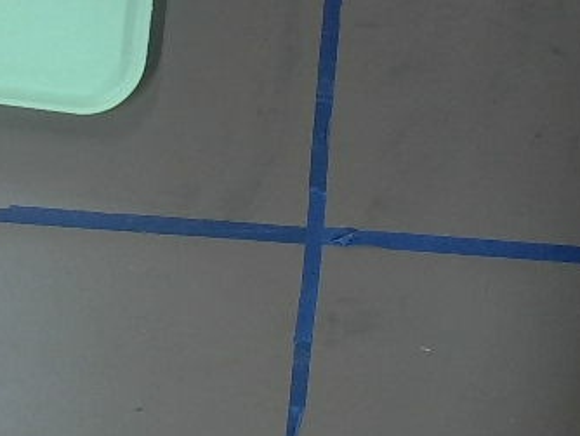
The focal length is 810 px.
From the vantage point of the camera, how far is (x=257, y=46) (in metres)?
0.458

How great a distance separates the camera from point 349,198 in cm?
46.8

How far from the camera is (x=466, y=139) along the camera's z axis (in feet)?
1.556

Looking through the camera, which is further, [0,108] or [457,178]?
[457,178]

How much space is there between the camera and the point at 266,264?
463mm

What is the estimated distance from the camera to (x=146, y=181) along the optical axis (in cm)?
45.3

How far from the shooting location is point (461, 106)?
473mm

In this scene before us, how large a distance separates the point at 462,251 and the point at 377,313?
6.1cm

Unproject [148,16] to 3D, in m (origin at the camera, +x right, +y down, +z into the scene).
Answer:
(-0.077, -0.109, 0.443)

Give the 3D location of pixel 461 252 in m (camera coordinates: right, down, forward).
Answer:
(0.098, 0.021, 0.477)

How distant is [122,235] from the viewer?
0.453 metres

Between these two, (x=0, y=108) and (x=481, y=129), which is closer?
(x=0, y=108)

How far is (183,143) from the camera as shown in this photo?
455 mm

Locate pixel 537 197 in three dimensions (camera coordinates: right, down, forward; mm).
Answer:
(142, -11, 481)

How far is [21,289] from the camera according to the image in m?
0.447

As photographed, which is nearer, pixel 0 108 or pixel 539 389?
pixel 0 108

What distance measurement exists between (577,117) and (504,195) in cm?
6.0

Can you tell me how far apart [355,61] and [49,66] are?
6.69 inches

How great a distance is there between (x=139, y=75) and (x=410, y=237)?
178mm

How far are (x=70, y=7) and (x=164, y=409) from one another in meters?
0.232

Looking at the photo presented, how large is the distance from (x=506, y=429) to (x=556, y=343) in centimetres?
5.9
